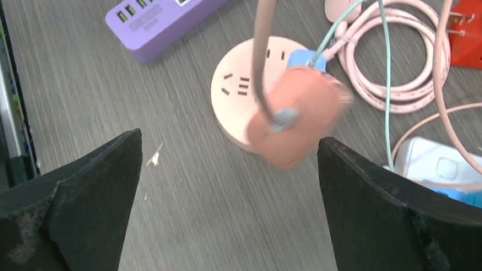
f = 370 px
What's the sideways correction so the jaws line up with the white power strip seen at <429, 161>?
Around 15.4 centimetres right.
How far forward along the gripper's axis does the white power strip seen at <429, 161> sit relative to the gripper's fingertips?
Estimated 6.3 centimetres.
